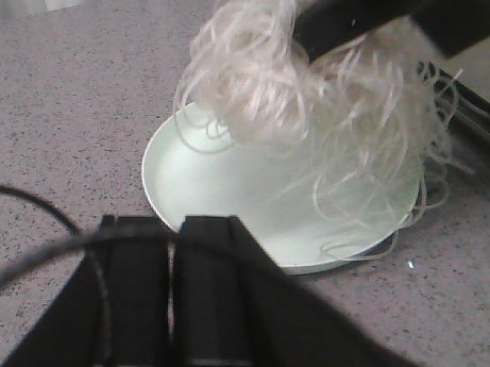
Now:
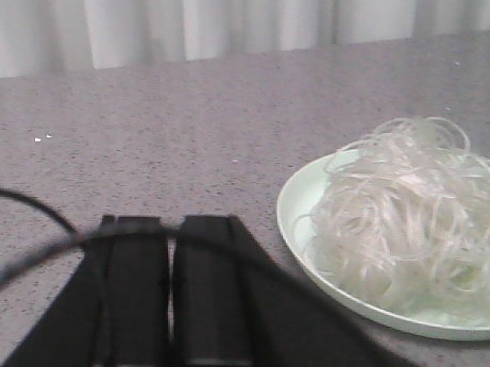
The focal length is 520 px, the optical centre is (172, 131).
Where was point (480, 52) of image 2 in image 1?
out of view
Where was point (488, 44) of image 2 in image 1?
out of view
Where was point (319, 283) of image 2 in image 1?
hidden
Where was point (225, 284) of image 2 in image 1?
on the gripper
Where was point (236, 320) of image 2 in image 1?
on the gripper
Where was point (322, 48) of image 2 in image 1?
out of view
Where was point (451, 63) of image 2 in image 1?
out of view
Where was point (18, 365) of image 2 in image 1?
on the gripper
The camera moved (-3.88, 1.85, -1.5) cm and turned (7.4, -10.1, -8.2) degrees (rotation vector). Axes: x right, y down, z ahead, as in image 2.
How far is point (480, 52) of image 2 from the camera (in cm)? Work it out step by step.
Same point in image 1: out of view, so can't triangulate
Depth by eye: about 62.9 cm
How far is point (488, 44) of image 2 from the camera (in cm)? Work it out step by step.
Same point in image 1: out of view, so can't triangulate
Depth by eye: about 64.9 cm
